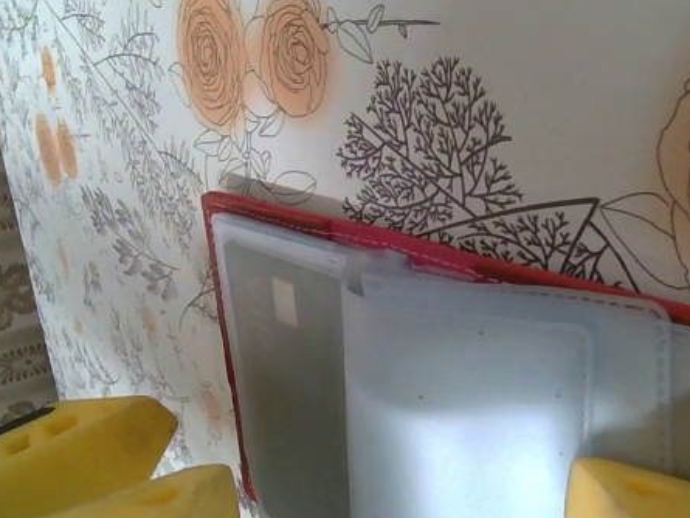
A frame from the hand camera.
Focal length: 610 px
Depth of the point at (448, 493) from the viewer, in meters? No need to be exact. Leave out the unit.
0.10
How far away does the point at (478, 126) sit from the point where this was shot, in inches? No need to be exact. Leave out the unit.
4
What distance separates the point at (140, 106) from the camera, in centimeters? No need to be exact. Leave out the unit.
22
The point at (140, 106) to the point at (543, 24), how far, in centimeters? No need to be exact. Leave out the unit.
17
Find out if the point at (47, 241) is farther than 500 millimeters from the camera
Nope.
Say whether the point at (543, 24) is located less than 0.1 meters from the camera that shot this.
Yep.
